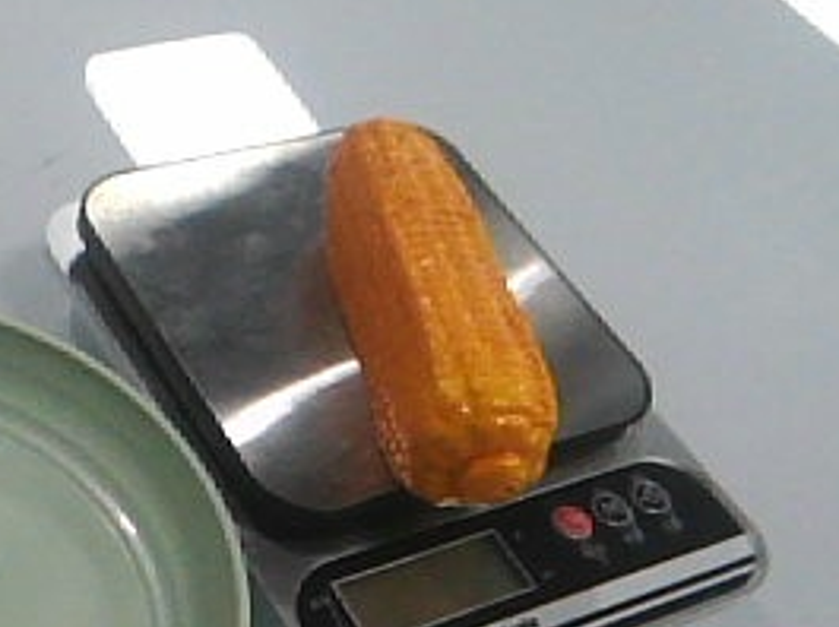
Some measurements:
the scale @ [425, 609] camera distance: 41.0 centimetres
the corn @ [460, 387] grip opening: 4.4 centimetres
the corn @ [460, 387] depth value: 38.8 centimetres
